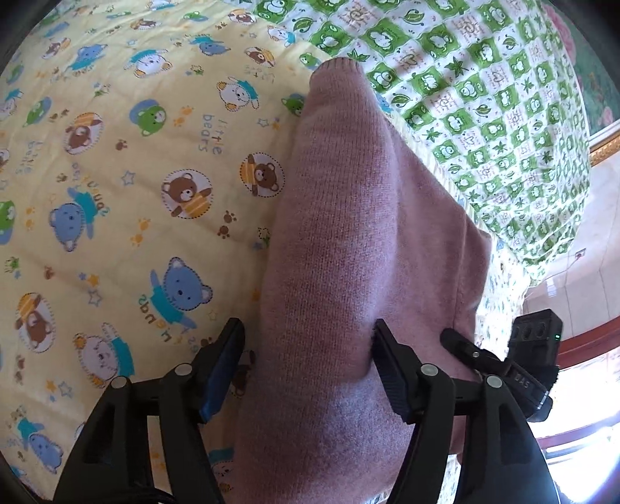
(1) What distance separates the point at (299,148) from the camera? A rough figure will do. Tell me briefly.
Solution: Somewhere near 12 cm.
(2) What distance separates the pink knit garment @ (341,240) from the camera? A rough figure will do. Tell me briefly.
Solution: Somewhere near 10 cm.
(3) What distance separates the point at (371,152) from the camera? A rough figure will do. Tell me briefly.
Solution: Somewhere near 11 cm.
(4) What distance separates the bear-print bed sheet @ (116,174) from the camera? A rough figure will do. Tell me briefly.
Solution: Somewhere near 10 cm.
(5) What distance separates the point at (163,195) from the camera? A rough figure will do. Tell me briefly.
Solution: Somewhere near 11 cm.
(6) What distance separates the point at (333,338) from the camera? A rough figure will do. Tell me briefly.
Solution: Somewhere near 9 cm.
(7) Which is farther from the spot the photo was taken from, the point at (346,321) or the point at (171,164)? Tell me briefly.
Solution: That would be the point at (171,164).
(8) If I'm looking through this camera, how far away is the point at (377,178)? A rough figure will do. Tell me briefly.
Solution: Depth: 11 cm.
